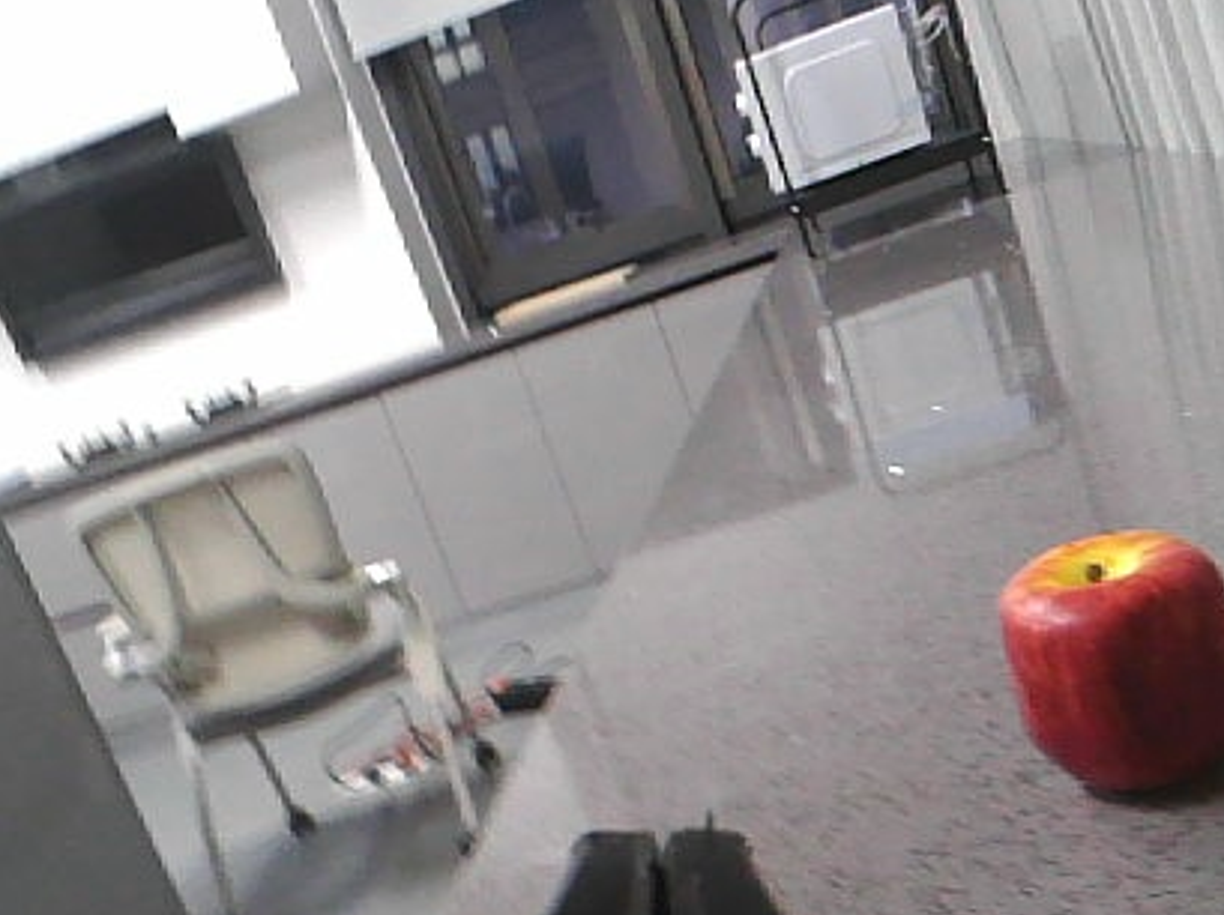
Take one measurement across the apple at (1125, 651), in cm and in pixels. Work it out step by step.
Actual size ≈ 7.4 cm
Edge pixels: (1095, 535), (1160, 784)
Size in the image = √((1160 − 1095)² + (784 − 535)²) = 257 px
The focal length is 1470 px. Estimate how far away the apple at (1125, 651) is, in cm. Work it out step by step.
Depth = focal length × actual size ÷ size in the image = 1470 × 7.4 ÷ 257 = 42.3 cm
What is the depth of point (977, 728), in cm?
50.2
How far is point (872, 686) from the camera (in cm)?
57.4
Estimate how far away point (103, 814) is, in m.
2.344
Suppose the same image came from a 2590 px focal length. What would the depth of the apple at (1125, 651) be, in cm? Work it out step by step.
Depth = focal length × actual size ÷ size in the image = 2590 × 7.4 ÷ 257 = 74.6 cm
